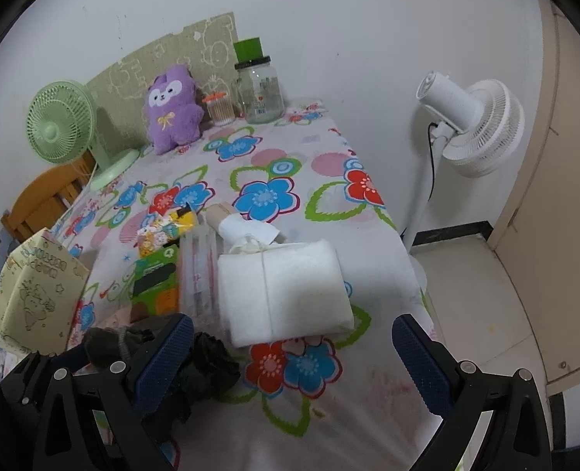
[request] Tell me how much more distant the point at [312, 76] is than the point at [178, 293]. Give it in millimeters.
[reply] 324 mm
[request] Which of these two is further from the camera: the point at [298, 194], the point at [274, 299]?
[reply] the point at [298, 194]
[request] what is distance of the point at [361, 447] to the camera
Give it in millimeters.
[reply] 97 mm
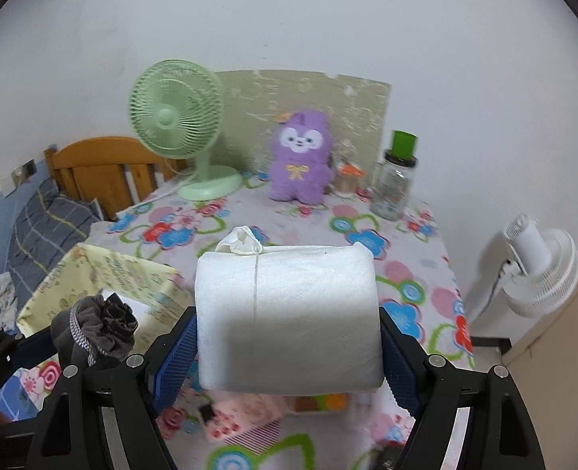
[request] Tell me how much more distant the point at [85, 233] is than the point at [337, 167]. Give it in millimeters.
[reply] 166 mm
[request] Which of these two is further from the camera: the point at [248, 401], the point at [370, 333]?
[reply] the point at [248, 401]
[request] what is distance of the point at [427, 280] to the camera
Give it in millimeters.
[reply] 368 mm
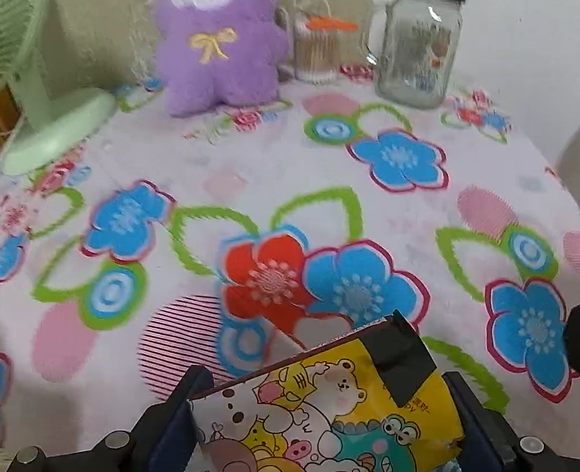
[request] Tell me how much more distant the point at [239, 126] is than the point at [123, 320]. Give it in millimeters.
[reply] 131 mm
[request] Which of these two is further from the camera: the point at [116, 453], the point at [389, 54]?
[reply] the point at [389, 54]
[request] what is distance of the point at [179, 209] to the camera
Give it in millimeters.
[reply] 235 mm
